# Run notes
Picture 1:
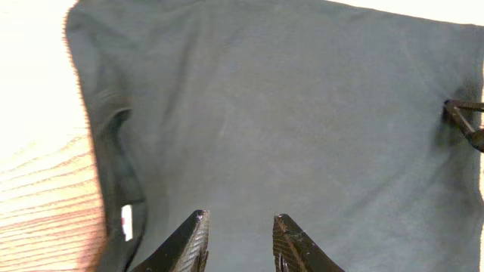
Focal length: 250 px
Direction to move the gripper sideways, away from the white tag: right.
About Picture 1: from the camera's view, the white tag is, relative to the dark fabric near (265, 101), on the left.
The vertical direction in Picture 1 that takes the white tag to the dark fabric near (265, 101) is up.
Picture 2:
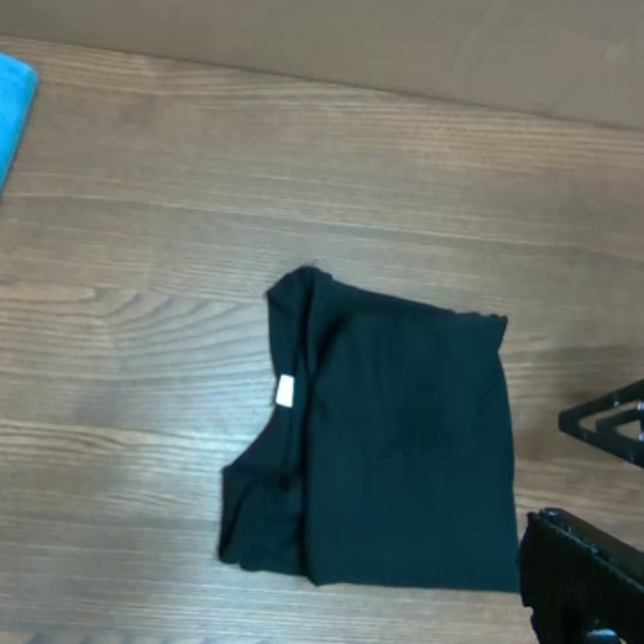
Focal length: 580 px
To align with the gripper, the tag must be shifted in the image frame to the left.
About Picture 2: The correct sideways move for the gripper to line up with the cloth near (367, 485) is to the right.
